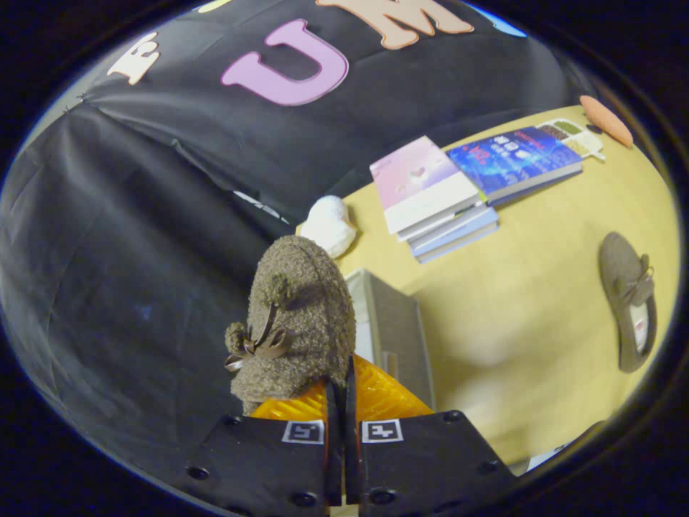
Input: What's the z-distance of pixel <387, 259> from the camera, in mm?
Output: about 471 millimetres
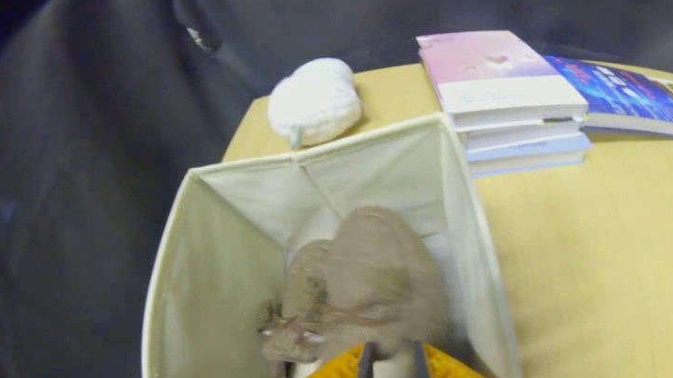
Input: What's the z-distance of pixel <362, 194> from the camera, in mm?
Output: about 230 millimetres
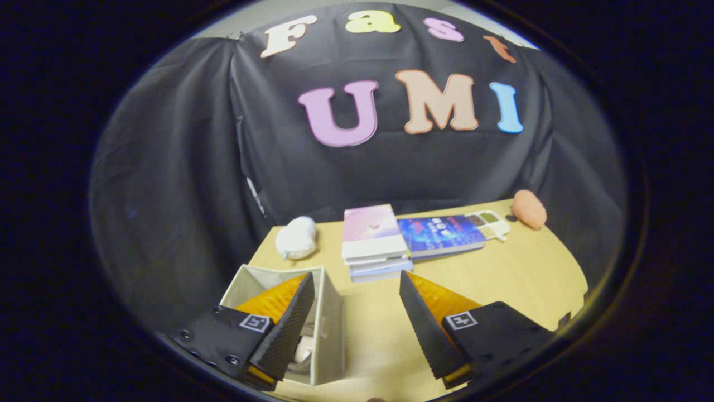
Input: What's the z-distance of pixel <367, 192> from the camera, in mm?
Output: about 826 millimetres
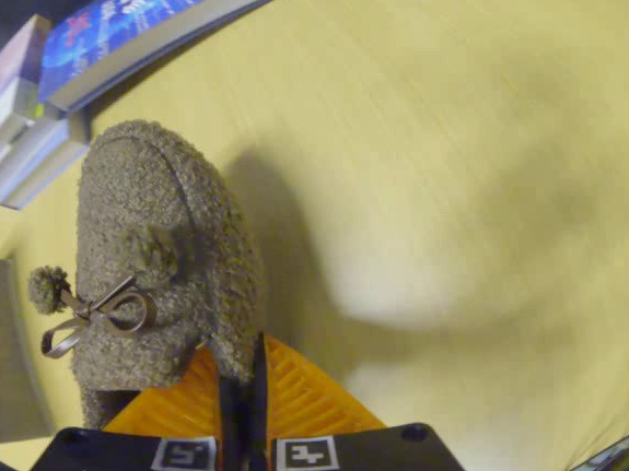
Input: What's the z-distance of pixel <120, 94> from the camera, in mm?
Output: about 306 millimetres
